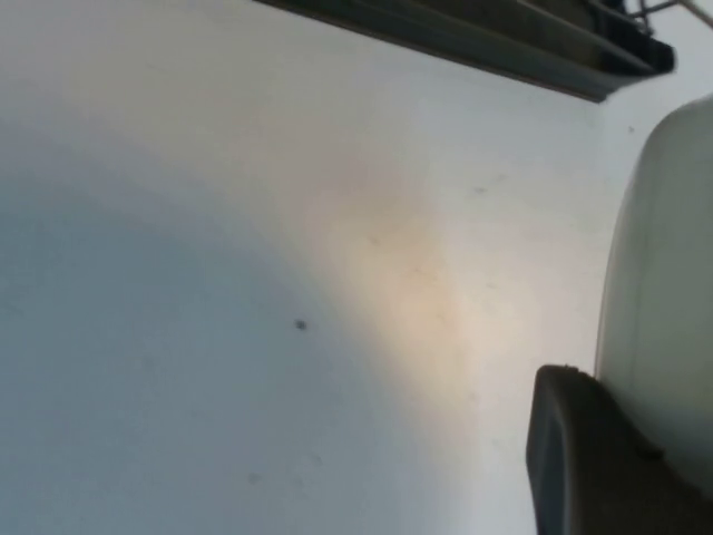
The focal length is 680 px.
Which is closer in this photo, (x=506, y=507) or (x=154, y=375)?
(x=154, y=375)

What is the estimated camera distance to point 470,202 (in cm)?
24.7

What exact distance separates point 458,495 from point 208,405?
0.090 m

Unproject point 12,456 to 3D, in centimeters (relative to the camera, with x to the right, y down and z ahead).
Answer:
(-6.9, 3.6, 13.7)

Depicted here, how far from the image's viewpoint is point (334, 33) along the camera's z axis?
0.723ft

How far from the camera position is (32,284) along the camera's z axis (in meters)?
0.146

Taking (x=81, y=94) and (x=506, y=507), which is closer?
(x=81, y=94)

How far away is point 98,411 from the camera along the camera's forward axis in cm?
14.9

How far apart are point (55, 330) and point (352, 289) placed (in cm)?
8.4

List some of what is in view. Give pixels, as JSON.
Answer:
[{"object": "plate", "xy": [668, 280]}]

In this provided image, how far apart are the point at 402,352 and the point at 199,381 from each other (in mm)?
68

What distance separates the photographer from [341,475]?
184mm

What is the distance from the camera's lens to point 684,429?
9.2 centimetres

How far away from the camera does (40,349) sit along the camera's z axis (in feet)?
0.474

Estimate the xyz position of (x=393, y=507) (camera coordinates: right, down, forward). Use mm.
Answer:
(10, 66, 194)

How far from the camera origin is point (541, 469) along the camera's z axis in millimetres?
107

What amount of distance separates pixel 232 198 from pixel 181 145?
1.9cm
